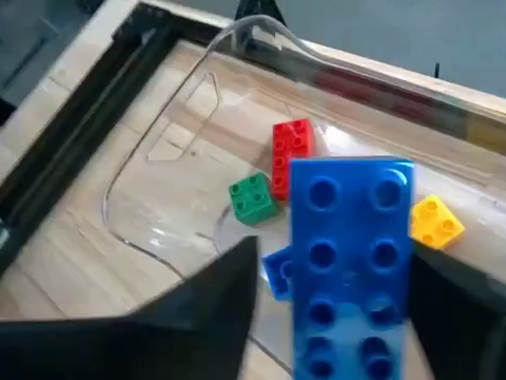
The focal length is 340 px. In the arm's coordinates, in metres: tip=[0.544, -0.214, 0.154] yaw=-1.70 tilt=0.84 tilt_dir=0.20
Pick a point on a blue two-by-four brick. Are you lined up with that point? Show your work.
Blue two-by-four brick: at (349, 193)
Spot straight below the gripper: (331, 249)
Offset right in the picture ~ 0.011 m
Offset up in the picture ~ 0.007 m
Picture right, in the arm's axes = (cos(yaw), sin(yaw)) = (cos(-1.70), sin(-1.70)) = (-0.129, -0.992)
Picture up, in the arm's axes = (-sin(yaw), cos(yaw)) = (0.992, -0.129)
Move = offset right * picture right + offset up * picture up = 0.011 * (-0.129, -0.992) + 0.007 * (0.992, -0.129) = (0.006, -0.012) m
Goal = tip + move = (0.544, -0.214) + (0.006, -0.012) = (0.550, -0.226) m
Length of the move = sqrt(0.006**2 + (-0.012)**2) = 0.013 m
Lined up (within 0.02 m)? 0.013 < 0.02, so yes
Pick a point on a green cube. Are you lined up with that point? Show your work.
Green cube: at (255, 206)
Spot straight below the gripper: (331, 249)
Offset right in the picture ~ -0.095 m
Offset up in the picture ~ 0.074 m
Picture right, in the arm's axes = (cos(yaw), sin(yaw)) = (cos(-1.70), sin(-1.70)) = (-0.129, -0.992)
Picture up, in the arm's axes = (-sin(yaw), cos(yaw)) = (0.992, -0.129)
Move = offset right * picture right + offset up * picture up = -0.095 * (-0.129, -0.992) + 0.074 * (0.992, -0.129) = (0.086, 0.085) m
Goal = tip + move = (0.544, -0.214) + (0.086, 0.085) = (0.630, -0.129) m
Length of the move = sqrt(0.086**2 + 0.085**2) = 0.121 m
Lined up (within 0.02 m)? 0.121 >= 0.02, so no
